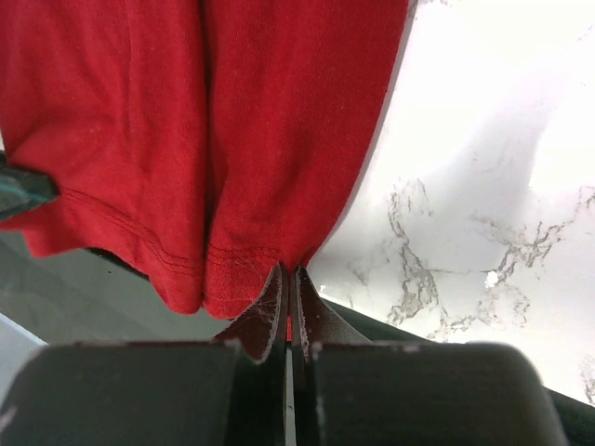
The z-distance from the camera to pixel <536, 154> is 9.8 centimetres.
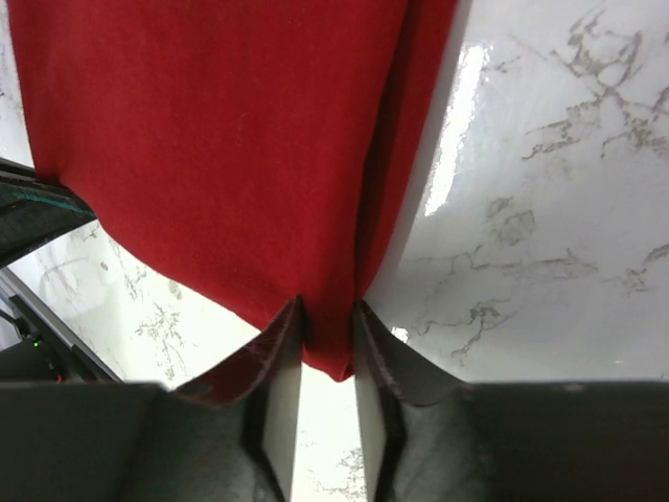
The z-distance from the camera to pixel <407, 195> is 12.2 centimetres.
